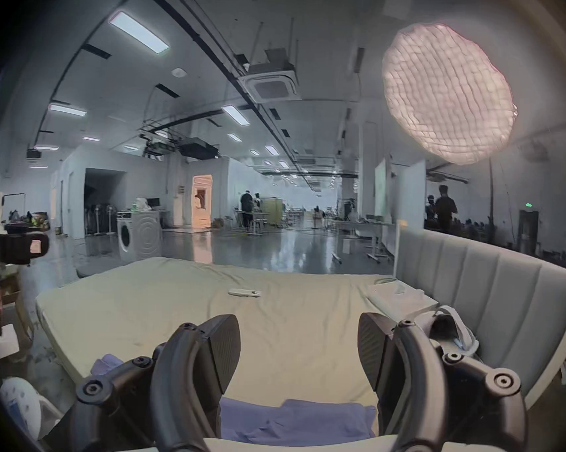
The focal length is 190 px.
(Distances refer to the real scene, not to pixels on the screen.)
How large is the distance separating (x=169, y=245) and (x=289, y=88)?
447.0cm

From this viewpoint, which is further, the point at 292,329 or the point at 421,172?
the point at 421,172

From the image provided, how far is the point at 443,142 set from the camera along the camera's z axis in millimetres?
789

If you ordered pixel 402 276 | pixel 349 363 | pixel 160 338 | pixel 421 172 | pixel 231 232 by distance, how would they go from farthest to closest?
pixel 231 232 → pixel 421 172 → pixel 402 276 → pixel 160 338 → pixel 349 363

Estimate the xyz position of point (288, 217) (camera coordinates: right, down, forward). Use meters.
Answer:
(0.196, -0.315, 7.267)

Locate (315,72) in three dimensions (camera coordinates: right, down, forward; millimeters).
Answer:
(781, -4158, 3930)

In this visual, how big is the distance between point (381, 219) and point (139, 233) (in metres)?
4.445

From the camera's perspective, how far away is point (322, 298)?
0.856 meters

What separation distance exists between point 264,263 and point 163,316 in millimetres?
2654

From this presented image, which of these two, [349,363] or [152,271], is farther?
[152,271]

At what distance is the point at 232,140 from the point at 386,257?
7.380 m

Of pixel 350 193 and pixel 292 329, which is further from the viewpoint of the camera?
pixel 350 193

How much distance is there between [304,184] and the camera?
7523 mm

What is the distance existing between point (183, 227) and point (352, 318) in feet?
26.212

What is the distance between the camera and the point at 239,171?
7.783m

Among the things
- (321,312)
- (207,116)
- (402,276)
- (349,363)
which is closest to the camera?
(349,363)

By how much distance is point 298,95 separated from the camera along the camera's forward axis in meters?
3.321

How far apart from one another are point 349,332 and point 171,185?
27.534 feet

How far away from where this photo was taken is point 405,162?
5.674 meters

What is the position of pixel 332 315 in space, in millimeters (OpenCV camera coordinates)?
(197, 364, 690)

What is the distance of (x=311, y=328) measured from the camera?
23.78 inches

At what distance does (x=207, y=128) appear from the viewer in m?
6.783

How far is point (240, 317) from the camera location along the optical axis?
0.664 metres
